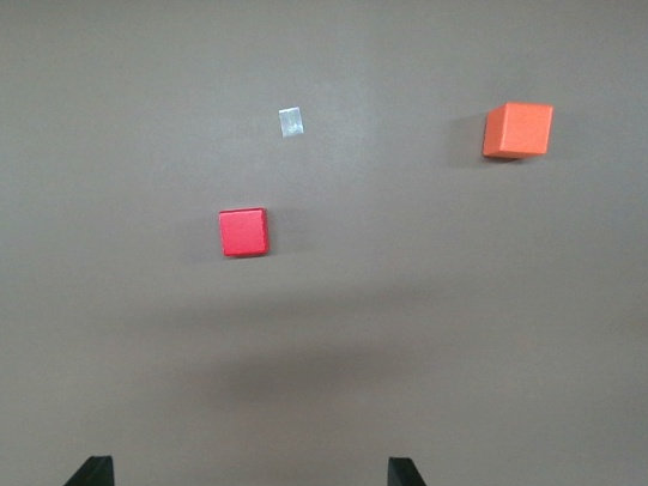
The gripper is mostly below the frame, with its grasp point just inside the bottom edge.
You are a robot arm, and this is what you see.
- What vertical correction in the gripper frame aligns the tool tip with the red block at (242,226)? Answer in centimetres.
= up by 10.3
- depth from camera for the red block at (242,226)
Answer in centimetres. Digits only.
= 50.7
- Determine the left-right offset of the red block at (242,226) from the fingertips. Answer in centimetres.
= left by 3.3
